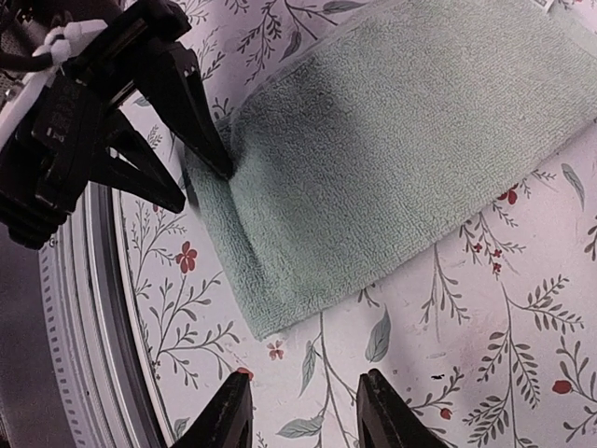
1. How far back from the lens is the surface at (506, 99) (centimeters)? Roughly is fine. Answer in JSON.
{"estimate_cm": 12}
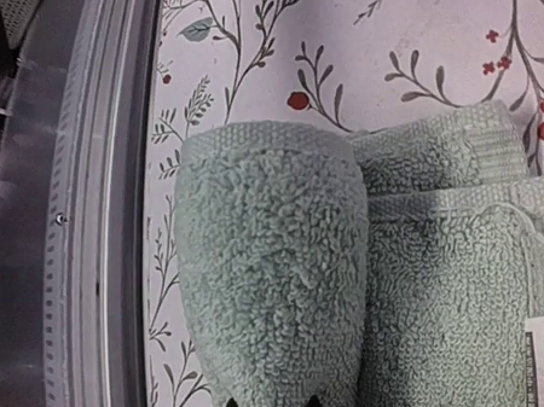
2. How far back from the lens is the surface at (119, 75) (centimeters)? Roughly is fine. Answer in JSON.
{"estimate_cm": 27}
